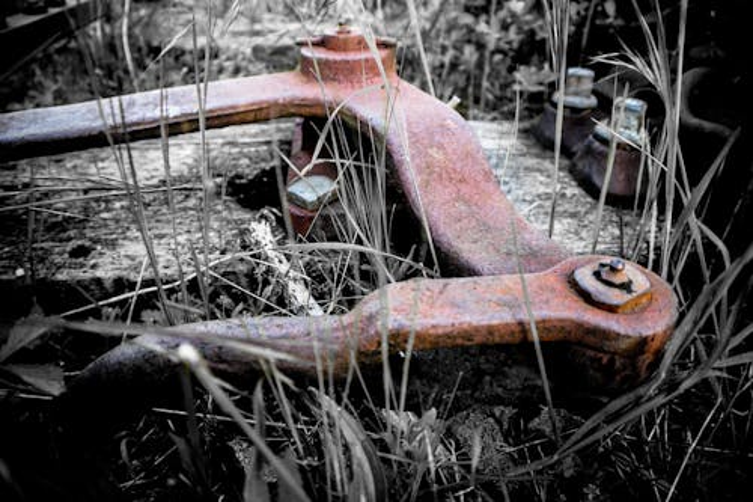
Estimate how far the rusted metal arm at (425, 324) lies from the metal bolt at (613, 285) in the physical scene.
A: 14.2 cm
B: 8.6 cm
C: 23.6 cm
A
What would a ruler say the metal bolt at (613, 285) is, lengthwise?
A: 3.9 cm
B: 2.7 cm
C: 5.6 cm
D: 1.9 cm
C
